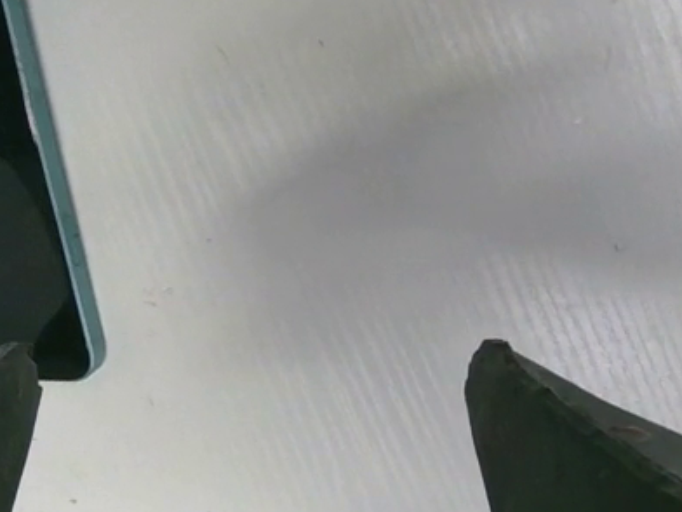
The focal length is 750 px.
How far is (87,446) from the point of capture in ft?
0.92

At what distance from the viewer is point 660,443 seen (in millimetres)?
100

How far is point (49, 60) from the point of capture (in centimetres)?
23.7

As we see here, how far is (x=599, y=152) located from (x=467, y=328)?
0.06m

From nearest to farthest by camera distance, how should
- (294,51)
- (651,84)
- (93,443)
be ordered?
1. (651,84)
2. (294,51)
3. (93,443)

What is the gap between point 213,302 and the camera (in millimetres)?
245

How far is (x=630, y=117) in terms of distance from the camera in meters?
0.20

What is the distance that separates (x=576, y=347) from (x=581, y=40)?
0.08 meters

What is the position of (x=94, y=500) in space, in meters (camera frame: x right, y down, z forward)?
(-0.097, 0.097, 0.286)

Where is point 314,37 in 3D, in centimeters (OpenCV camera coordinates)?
(-0.8, -6.1, 21.1)

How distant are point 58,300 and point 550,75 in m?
0.17

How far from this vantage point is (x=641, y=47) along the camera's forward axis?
0.19m

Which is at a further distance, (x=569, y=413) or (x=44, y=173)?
(x=44, y=173)

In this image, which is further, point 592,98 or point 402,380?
point 402,380

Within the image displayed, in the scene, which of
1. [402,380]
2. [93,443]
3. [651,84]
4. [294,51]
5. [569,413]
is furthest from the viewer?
[93,443]

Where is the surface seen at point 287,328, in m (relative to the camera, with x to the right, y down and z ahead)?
(-0.017, 0.023, 0.240)

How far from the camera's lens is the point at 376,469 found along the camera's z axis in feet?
0.81

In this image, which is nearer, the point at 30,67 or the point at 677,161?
the point at 677,161

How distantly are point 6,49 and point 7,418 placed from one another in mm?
153

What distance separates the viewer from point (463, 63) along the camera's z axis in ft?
0.67

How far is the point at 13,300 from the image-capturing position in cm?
26.1

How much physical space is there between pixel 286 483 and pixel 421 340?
0.243 feet
